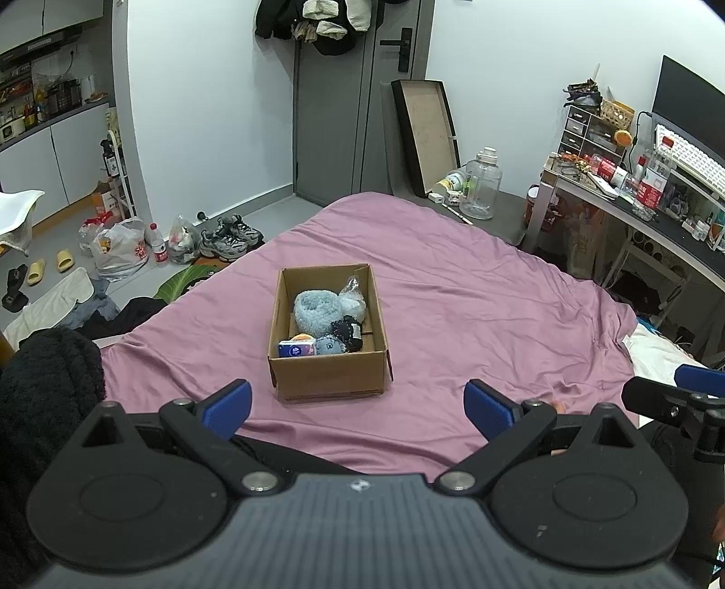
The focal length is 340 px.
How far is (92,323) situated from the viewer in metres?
0.926

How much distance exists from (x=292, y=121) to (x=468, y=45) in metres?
1.071

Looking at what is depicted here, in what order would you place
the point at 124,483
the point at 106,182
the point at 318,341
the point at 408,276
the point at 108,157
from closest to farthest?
the point at 124,483 → the point at 318,341 → the point at 408,276 → the point at 108,157 → the point at 106,182

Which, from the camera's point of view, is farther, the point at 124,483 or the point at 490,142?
the point at 490,142

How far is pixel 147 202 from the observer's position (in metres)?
1.244

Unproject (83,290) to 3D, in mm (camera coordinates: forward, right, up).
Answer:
(1173, -1278, 55)

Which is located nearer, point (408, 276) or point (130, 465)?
point (130, 465)

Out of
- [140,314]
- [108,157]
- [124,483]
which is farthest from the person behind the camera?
[108,157]

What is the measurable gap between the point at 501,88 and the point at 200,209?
144.6 centimetres

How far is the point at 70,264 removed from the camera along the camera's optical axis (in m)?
1.286

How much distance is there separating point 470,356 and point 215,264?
47.83 inches

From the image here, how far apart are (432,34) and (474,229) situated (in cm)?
88.4

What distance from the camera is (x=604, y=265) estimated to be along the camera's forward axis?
0.924 m

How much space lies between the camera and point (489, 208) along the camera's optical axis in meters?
0.966

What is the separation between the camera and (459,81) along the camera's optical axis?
1.061m

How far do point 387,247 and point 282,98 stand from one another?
4.330 ft

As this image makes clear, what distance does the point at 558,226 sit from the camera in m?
1.028

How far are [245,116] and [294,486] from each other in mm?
1750

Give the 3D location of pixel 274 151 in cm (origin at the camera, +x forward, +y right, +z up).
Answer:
(168.7, -46.2, 83.4)

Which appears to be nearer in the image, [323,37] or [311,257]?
[311,257]

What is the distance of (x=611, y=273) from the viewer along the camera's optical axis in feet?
2.948

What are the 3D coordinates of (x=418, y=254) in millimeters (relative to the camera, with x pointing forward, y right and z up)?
(740, 135, 106)

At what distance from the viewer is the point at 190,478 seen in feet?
0.176
